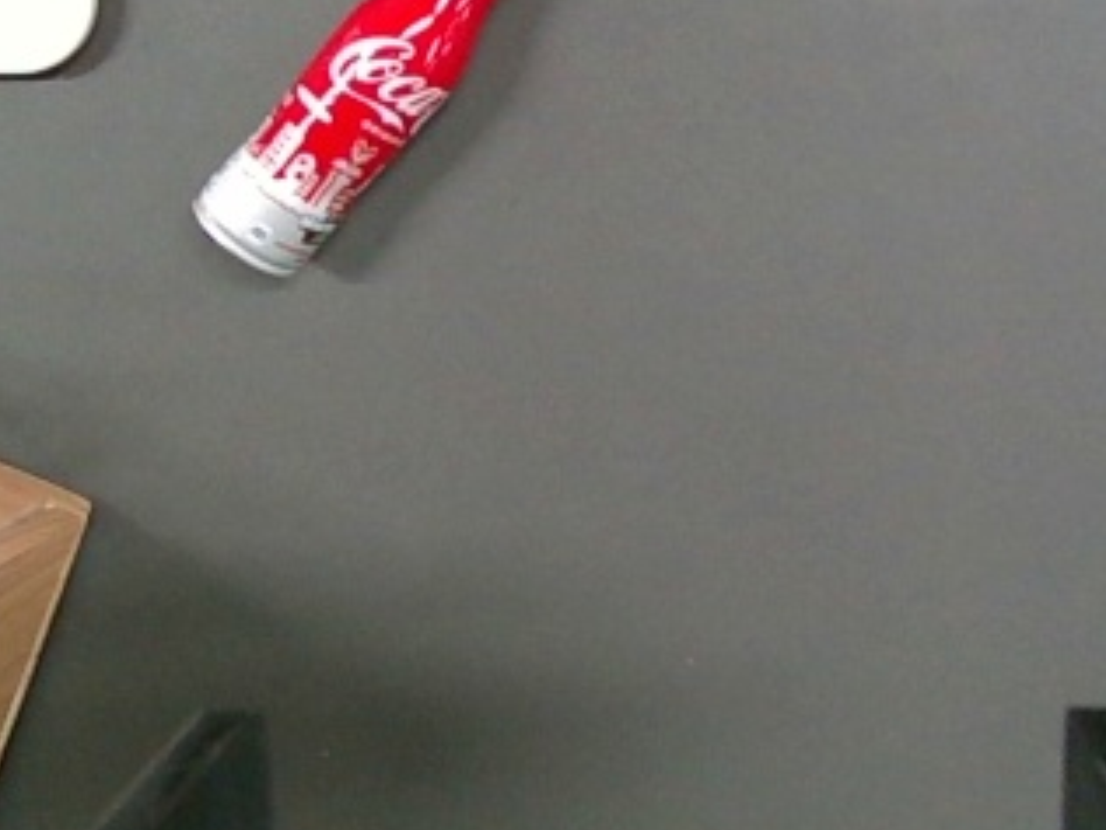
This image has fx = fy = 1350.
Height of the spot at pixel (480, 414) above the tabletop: 0.000 m
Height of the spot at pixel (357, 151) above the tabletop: 0.046 m
